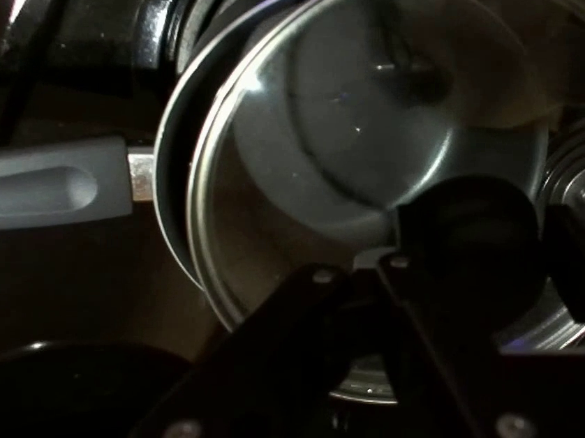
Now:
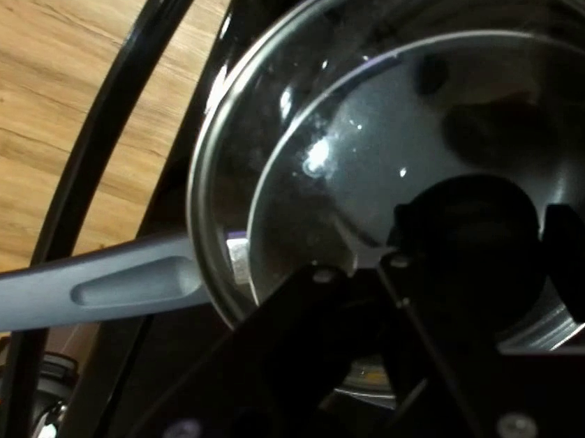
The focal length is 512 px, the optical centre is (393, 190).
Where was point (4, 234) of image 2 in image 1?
out of view
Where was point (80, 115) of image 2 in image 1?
out of view
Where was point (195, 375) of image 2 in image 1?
on the gripper
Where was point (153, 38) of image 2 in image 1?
out of view
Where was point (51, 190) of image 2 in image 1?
out of view
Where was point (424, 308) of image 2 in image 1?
on the gripper
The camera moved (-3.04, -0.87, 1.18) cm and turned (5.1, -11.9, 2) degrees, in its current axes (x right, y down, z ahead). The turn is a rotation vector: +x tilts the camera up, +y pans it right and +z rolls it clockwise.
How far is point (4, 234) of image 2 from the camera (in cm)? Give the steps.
Match in image 1: out of view, so can't triangulate
Estimated depth ≈ 118.2 cm
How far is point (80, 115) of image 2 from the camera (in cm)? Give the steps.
Match in image 1: out of view, so can't triangulate
Estimated depth ≈ 110.7 cm
